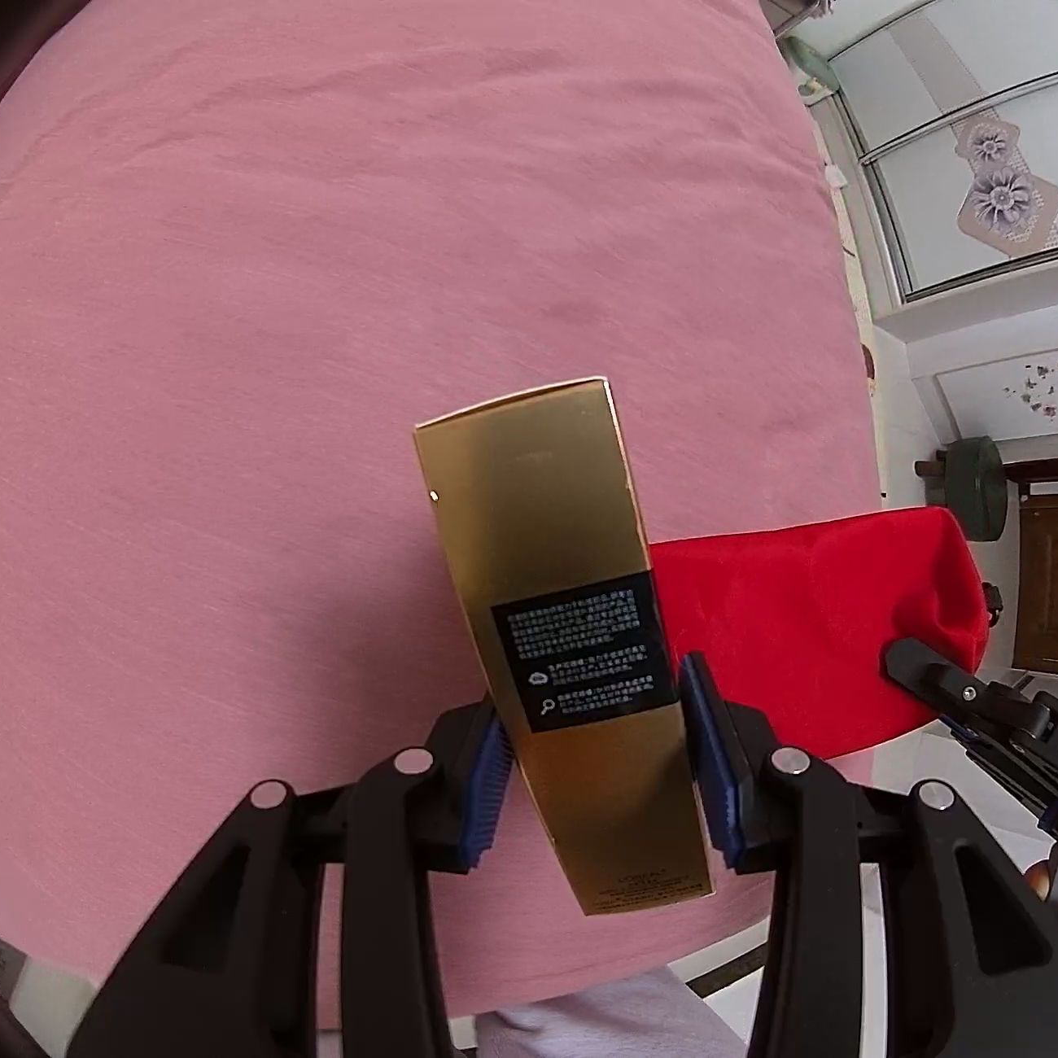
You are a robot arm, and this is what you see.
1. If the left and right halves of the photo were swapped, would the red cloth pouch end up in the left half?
Yes.
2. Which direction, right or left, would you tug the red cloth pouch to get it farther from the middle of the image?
Right.
